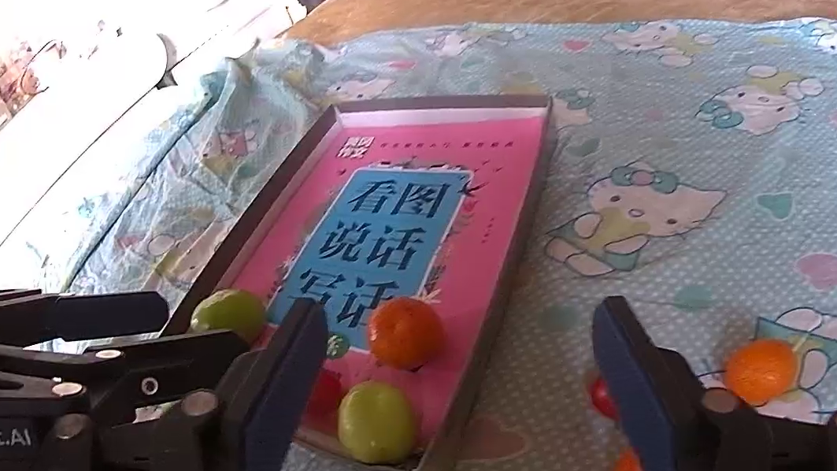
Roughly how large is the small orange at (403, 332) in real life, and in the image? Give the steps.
True span ≈ 4.0 cm
Opposite edges: (384, 302), (423, 364)
Span in pixels = √((423 - 384)² + (364 - 302)²) = 73 px
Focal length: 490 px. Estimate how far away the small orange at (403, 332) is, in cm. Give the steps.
Distance from the camera = focal length · true span / span in pixels = 490 · 4.0 / 73 = 26.8 cm
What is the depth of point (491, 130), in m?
0.41
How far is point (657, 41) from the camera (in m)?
0.48
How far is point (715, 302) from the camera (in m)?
0.25
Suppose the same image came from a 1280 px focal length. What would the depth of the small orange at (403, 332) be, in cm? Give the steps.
Distance from the camera = focal length · true span / span in pixels = 1280 · 4.0 / 73 = 70.1 cm
